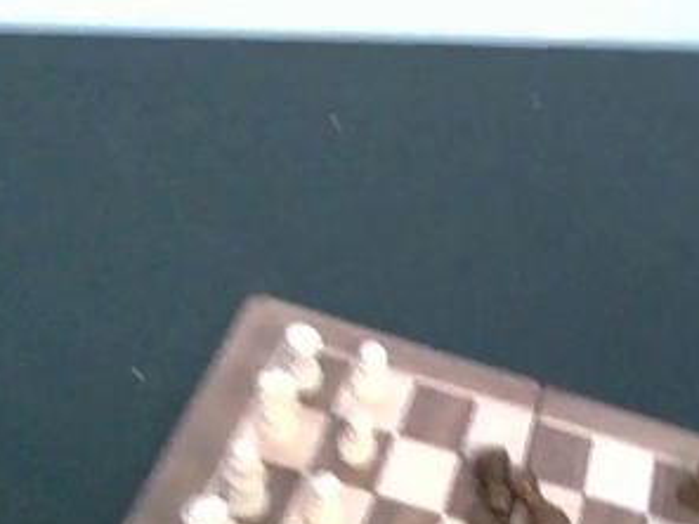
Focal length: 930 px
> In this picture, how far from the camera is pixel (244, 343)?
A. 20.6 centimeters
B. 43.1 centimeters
B
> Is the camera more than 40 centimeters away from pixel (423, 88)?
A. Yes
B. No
A
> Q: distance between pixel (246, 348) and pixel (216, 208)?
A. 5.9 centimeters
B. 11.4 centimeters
B
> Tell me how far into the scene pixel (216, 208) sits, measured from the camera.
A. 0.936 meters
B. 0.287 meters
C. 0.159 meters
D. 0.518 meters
D
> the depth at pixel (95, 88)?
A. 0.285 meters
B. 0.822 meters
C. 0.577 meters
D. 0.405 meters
C
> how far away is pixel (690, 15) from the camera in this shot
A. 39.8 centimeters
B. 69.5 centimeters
B
